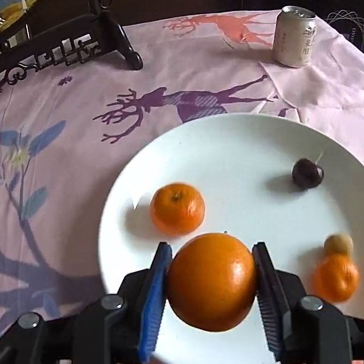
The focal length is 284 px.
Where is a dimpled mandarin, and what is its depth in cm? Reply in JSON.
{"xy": [177, 207], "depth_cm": 22.1}
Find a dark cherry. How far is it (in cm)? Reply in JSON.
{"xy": [308, 174], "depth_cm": 25.5}
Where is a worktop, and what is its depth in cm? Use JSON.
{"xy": [35, 143], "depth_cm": 31.6}
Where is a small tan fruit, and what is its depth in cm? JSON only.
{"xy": [338, 243], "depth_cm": 20.9}
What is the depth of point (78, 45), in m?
0.404
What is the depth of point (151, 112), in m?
0.342
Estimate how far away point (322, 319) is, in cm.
6.9
